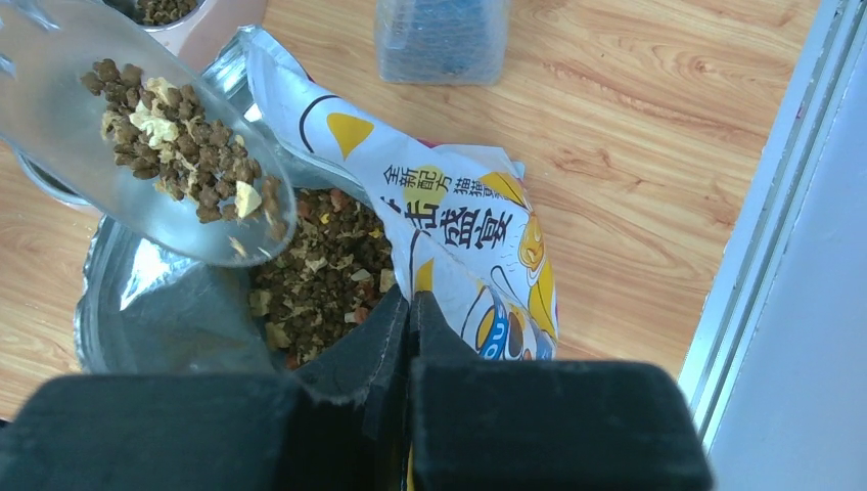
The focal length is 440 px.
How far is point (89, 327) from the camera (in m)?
0.188
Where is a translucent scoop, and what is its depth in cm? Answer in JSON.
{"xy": [61, 35], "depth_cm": 16.2}
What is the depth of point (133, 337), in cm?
20.5
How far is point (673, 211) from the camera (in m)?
0.420
